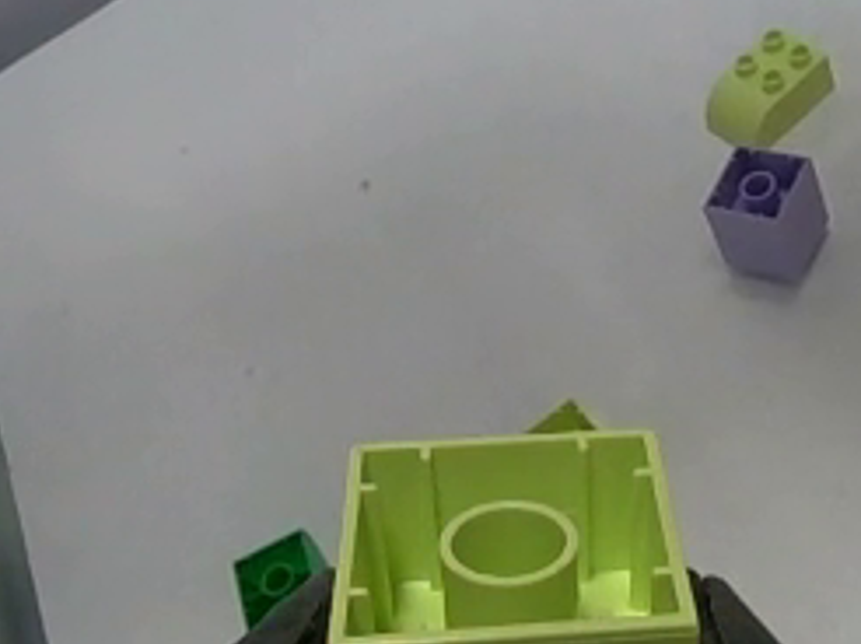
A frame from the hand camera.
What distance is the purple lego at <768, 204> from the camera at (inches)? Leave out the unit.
20.1
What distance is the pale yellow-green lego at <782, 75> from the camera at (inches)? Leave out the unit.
22.2
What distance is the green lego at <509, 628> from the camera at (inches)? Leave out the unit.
4.8
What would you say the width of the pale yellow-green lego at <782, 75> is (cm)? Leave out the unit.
3.7
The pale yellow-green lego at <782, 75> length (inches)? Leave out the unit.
2.1
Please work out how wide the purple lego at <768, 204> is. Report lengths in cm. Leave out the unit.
4.8
